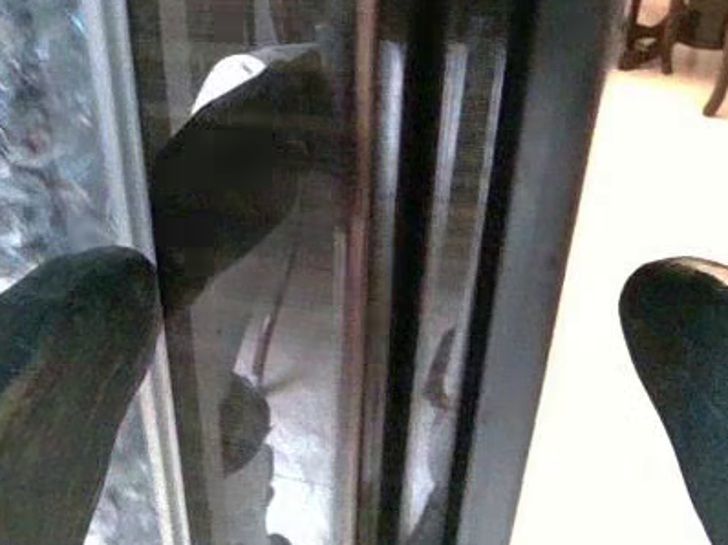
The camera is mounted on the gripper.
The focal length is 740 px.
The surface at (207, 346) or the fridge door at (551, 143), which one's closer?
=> the fridge door at (551, 143)
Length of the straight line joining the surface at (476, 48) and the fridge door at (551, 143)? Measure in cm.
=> 1.6 cm
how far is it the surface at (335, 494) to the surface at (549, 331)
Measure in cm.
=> 5.5 cm
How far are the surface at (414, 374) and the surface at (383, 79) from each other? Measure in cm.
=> 5.2 cm
